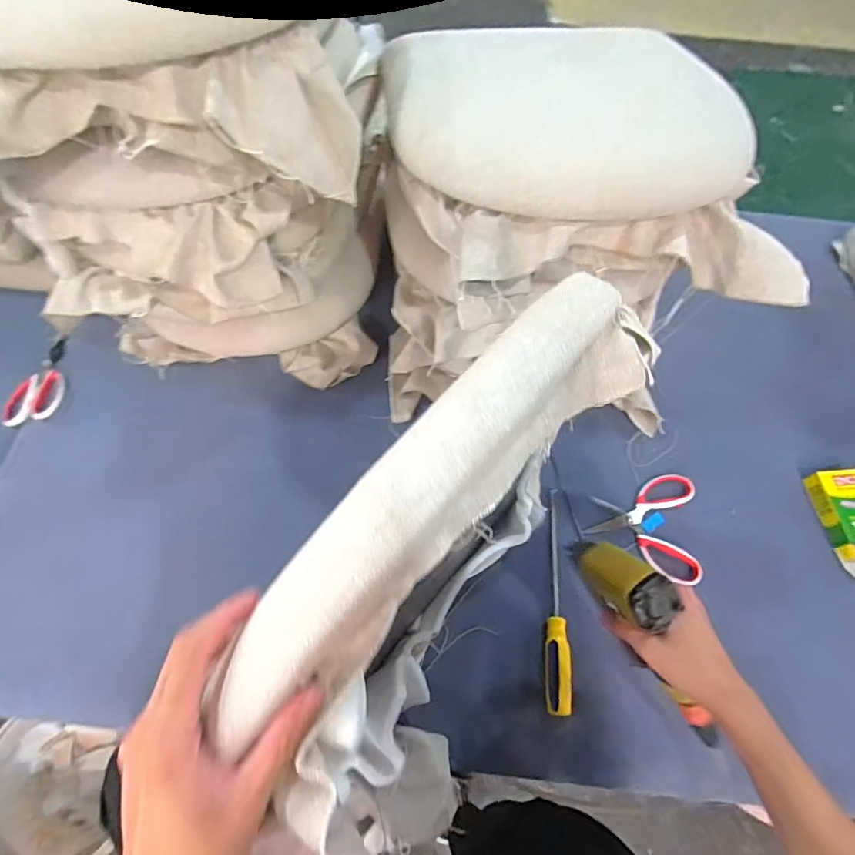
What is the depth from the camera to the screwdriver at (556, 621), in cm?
68.1
